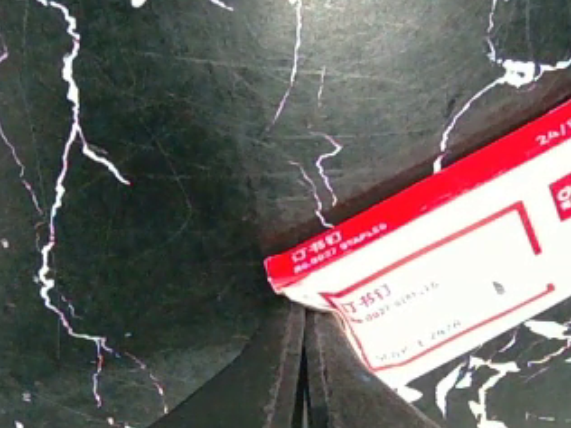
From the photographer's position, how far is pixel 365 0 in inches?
4.45

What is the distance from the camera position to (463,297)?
139 mm

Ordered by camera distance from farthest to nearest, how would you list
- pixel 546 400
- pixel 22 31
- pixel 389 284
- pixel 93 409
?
pixel 546 400, pixel 93 409, pixel 389 284, pixel 22 31

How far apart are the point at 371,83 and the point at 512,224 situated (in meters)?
0.04

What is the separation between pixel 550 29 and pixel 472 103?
0.71 inches

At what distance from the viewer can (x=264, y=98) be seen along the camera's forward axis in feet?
0.39

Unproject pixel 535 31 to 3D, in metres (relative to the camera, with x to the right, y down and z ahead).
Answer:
(0.043, -0.032, 0.122)

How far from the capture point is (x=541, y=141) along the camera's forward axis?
4.96 inches

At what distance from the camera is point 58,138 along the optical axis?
0.12 meters

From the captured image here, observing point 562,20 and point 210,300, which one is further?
point 210,300

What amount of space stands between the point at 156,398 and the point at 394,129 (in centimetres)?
8.0

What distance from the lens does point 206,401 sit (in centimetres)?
9.0

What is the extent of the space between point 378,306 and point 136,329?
0.161ft

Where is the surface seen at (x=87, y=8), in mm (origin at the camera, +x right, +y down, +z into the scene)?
(-29, -31, 107)

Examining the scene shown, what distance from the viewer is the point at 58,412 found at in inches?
6.08

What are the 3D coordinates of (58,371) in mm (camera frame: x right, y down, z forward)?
(-47, 33, 147)

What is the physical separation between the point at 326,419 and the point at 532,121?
0.07 metres

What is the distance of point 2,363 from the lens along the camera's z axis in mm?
143

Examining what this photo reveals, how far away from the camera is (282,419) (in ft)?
0.28

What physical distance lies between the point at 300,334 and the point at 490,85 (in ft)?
0.18

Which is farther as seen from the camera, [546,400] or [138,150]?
[546,400]

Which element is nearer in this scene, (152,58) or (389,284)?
(152,58)

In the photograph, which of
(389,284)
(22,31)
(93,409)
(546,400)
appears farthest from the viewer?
(546,400)
